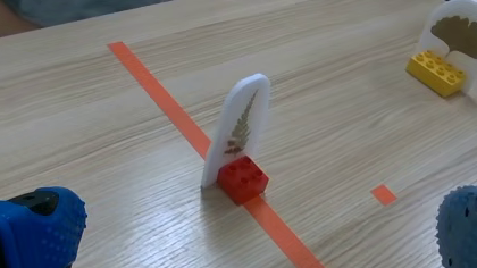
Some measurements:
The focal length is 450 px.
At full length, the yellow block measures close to 7 centimeters.
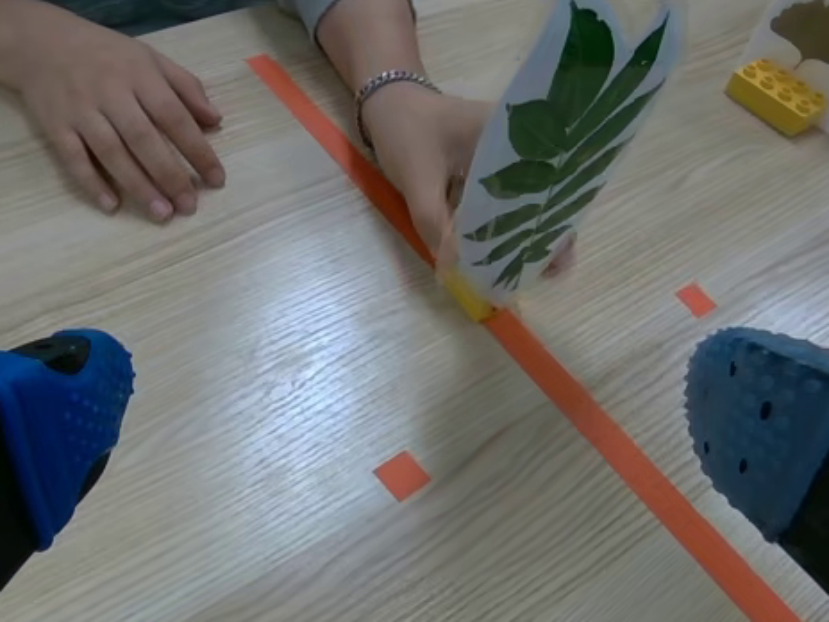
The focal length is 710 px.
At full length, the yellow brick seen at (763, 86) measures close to 6 centimeters.
